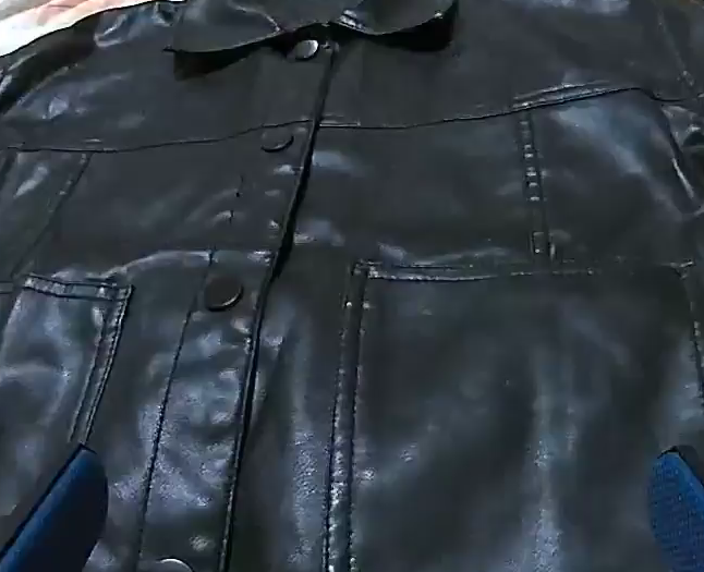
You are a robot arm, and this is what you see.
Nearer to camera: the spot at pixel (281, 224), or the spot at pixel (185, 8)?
The spot at pixel (281, 224)
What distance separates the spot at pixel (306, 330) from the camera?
24.6 cm
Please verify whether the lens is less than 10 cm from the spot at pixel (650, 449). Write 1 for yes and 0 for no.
0
